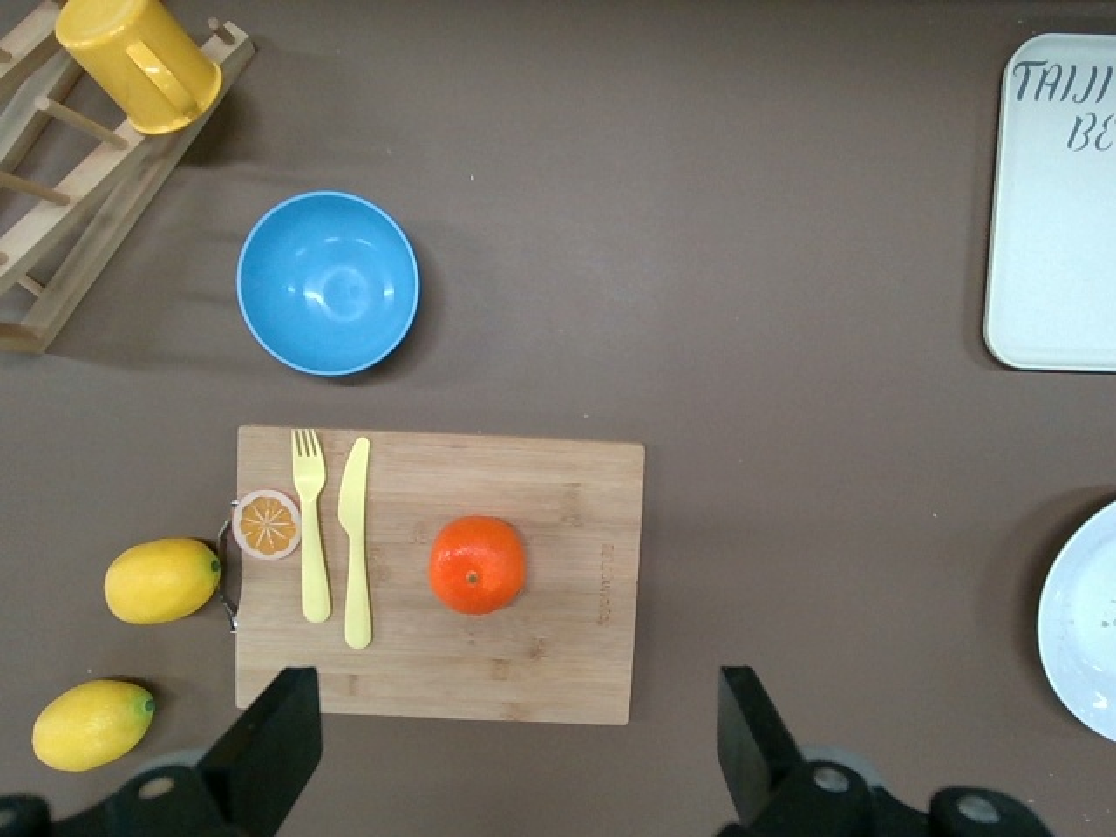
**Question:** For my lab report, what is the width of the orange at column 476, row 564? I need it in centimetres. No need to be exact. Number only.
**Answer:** 7

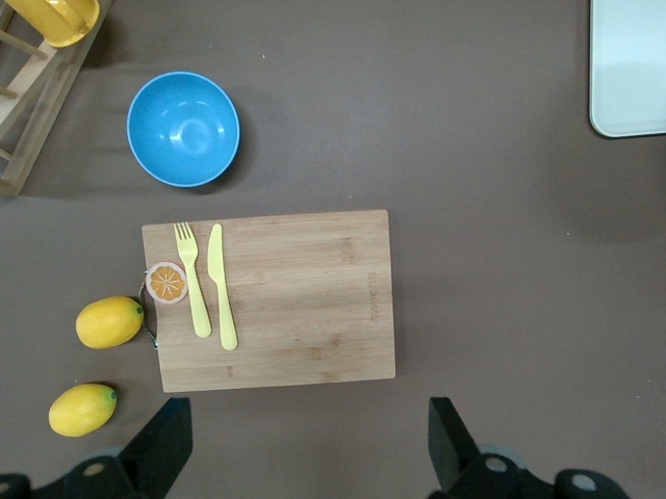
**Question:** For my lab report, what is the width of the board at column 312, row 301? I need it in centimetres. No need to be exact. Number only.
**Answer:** 24

